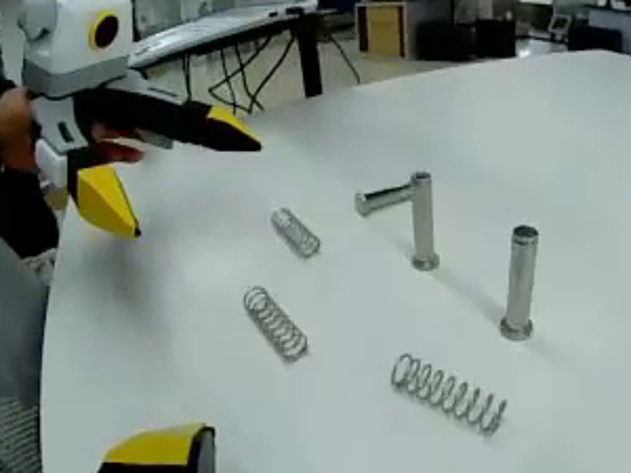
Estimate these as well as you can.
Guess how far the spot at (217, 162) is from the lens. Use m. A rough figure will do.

0.49 m

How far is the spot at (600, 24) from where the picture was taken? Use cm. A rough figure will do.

348 cm

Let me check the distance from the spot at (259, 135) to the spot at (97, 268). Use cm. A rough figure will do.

28 cm

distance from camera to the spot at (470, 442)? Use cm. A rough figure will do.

16 cm

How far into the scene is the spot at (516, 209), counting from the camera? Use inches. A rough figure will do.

12 in

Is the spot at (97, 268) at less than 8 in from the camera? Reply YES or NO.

NO

